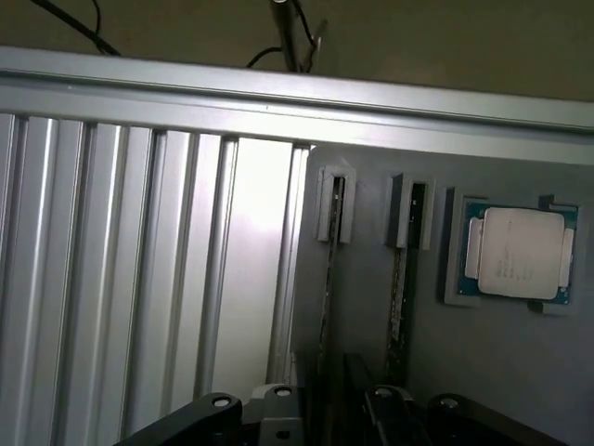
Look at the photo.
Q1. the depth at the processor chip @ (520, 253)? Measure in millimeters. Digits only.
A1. 172

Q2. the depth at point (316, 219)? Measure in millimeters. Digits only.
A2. 184

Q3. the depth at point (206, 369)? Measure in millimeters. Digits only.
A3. 203

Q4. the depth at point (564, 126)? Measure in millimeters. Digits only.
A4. 190

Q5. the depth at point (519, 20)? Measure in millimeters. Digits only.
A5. 1016

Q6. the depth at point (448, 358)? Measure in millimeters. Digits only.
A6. 186

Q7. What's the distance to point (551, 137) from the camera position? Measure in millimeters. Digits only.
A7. 192

